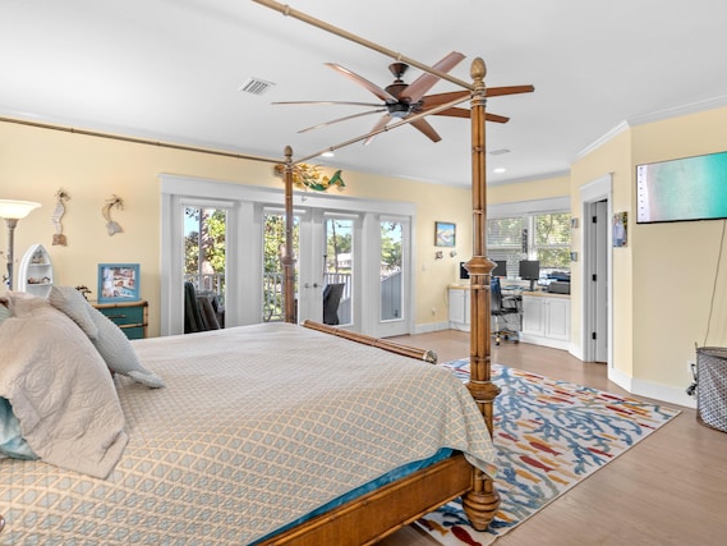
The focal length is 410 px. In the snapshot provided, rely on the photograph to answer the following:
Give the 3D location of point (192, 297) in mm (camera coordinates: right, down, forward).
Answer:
(-1942, 275, 4617)

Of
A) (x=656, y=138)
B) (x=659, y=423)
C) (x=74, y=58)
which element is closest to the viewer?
(x=74, y=58)

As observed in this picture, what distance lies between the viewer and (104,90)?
3.18 m

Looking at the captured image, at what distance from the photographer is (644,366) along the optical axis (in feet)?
12.7

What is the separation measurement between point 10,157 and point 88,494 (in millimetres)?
3862

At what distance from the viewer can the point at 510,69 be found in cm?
288

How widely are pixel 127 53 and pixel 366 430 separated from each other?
8.95 ft

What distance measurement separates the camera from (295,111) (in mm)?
3698

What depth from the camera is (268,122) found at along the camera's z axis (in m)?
3.95

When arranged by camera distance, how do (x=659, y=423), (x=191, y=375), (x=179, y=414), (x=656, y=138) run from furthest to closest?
(x=656, y=138) → (x=659, y=423) → (x=191, y=375) → (x=179, y=414)

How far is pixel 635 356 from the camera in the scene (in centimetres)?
390

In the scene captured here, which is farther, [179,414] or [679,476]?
[679,476]

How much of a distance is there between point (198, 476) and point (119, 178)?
387cm

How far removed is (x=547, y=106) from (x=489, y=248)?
397 cm

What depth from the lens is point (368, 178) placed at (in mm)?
6157

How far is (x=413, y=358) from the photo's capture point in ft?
7.18

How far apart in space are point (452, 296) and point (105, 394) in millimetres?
6484

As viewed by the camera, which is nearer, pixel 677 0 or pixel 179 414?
pixel 179 414

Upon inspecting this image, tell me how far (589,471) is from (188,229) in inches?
172

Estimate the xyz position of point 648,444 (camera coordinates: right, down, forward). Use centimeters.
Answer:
(196, 118, 284)

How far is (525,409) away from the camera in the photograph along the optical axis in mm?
3443

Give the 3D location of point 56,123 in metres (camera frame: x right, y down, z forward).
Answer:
(-2.88, -1.40, 3.81)
